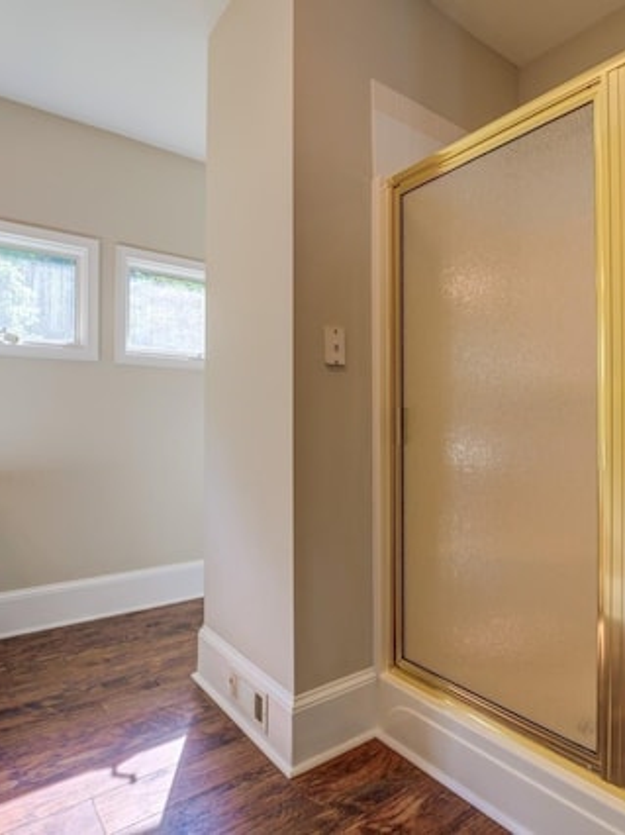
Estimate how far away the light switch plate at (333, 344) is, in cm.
161.5
